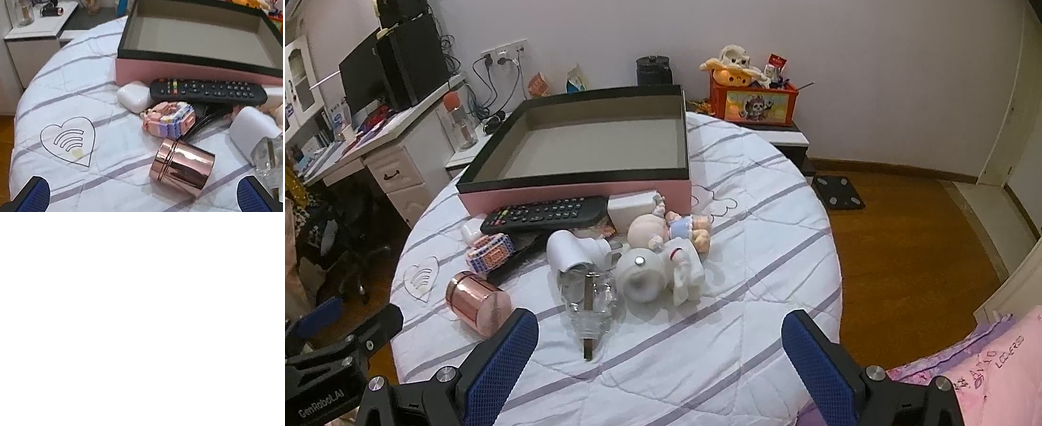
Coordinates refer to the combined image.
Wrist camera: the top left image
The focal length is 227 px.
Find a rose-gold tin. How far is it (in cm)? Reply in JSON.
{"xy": [181, 167], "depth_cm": 19.3}
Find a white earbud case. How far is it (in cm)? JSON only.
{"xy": [135, 96], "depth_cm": 27.5}
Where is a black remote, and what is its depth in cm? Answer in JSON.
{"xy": [207, 91], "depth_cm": 26.1}
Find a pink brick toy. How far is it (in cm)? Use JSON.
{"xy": [168, 119], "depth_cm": 23.0}
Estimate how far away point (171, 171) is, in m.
0.195
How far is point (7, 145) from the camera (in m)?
1.041
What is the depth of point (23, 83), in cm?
116.3
